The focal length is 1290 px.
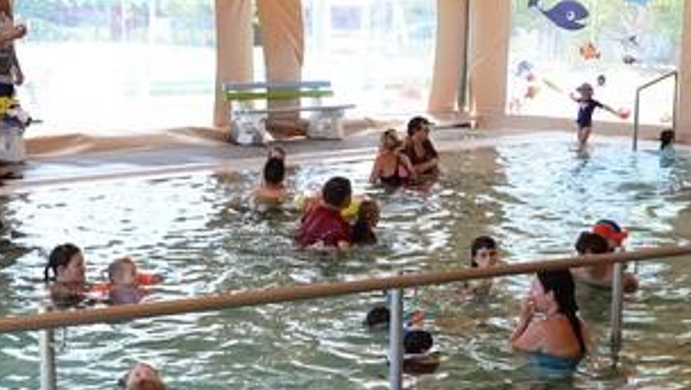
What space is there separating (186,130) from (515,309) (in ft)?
35.1

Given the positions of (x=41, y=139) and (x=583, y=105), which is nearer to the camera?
(x=41, y=139)

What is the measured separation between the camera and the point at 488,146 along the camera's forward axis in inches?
768

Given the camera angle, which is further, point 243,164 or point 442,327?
point 243,164

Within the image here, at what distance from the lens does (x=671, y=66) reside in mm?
21846

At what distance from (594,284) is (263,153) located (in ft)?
29.9

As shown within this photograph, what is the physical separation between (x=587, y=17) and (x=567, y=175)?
23.0 ft

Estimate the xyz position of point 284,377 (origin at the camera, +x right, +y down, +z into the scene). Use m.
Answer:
(-0.33, 0.99, 6.98)

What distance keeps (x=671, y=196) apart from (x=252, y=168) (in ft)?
16.5

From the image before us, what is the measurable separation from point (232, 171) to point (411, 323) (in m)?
7.87

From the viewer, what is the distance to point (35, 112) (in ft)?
58.1

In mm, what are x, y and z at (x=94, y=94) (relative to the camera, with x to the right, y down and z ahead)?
(-3564, -1424, 18357)

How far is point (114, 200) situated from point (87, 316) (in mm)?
9208

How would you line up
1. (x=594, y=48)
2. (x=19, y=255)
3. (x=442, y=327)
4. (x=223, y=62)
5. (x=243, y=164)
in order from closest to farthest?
1. (x=442, y=327)
2. (x=19, y=255)
3. (x=243, y=164)
4. (x=223, y=62)
5. (x=594, y=48)

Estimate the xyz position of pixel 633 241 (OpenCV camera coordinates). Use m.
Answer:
(2.69, 0.44, 12.06)

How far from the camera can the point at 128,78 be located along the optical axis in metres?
18.8

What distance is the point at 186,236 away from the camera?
442 inches

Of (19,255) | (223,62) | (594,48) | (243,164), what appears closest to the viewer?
(19,255)

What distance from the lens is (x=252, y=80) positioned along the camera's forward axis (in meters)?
19.9

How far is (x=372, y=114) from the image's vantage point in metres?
22.4

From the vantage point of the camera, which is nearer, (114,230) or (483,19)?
(114,230)

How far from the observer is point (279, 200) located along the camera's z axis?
41.9 feet

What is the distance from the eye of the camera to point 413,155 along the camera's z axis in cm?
1519
